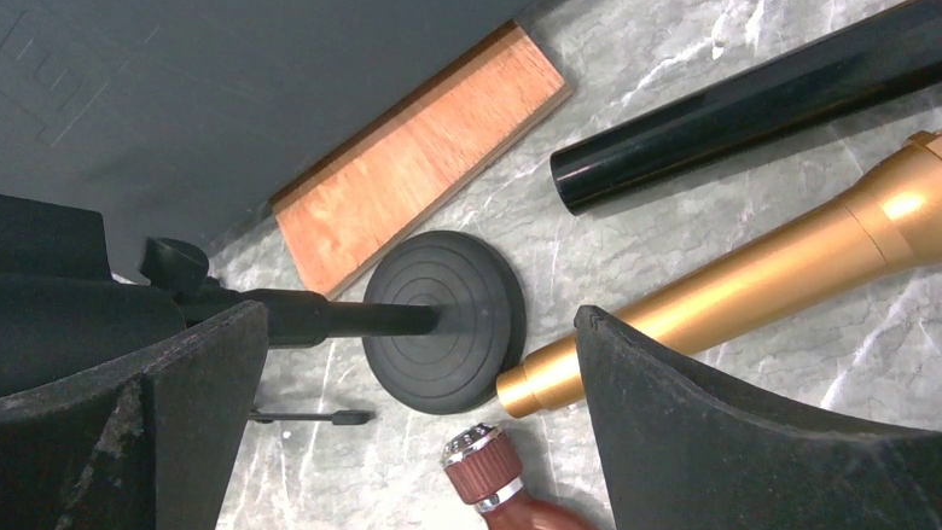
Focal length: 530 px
**Question:** how far sideways is the round-based stand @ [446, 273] from the tool tip
**Answer:** Right 0.9 cm

**Question:** If the gripper moves 3 cm in the direction it points, is it still short of the gold microphone, or not?
**Answer:** Yes

**Question:** In the direction the gripper is pointing, how far off is the round-based stand?
**Answer:** 10.4 cm

**Question:** In order to align with the gold microphone, should the arm translate left or right?
**Answer:** Right

